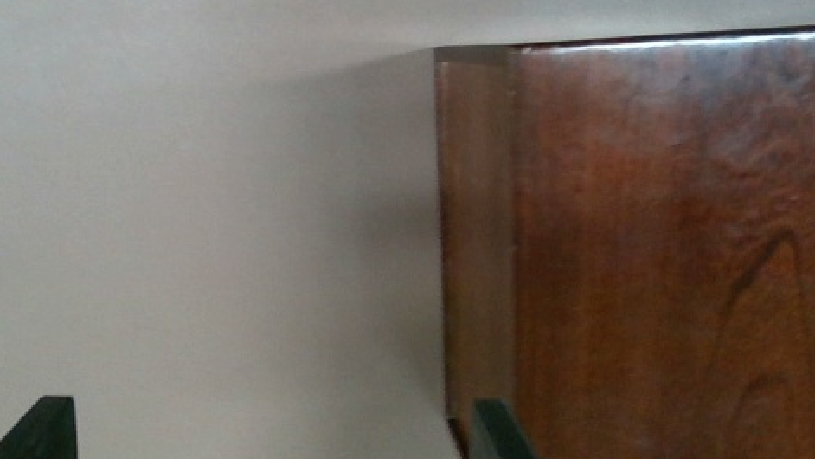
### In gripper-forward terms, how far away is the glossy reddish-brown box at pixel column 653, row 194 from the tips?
Approx. 0.216 m.

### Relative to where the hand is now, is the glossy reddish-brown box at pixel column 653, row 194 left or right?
Right.

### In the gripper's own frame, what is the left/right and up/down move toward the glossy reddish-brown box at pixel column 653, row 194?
Right 0.200 m; up 0.036 m.

